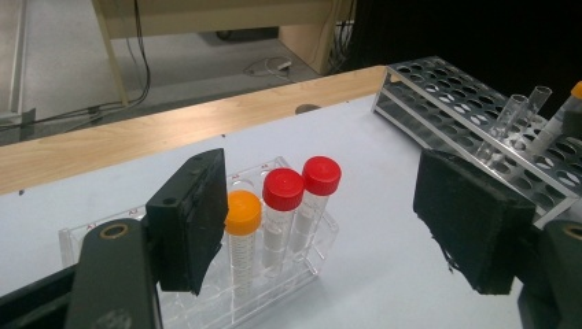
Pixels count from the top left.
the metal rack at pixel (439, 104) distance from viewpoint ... 14 inches
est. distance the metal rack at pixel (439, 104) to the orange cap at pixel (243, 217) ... 12 inches
